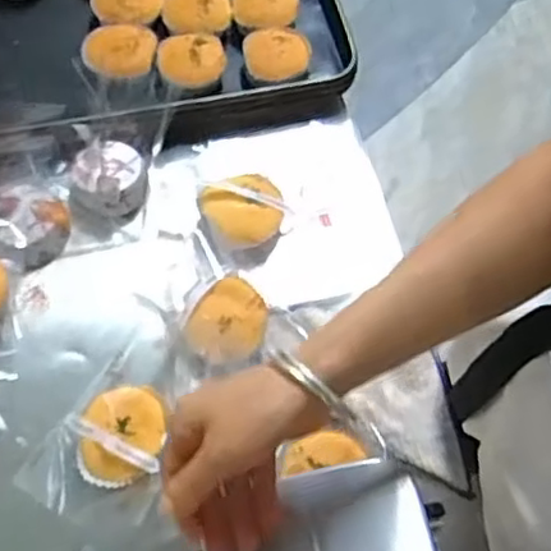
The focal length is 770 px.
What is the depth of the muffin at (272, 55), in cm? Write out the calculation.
Edge pixels: (242, 55), (311, 55)
True size ~ 7.7 cm
Size in the image = 311 - 242 = 69 px
Distance = focal length * true size / size in the image = 770 * 7.7 / 69 = 85.9 cm
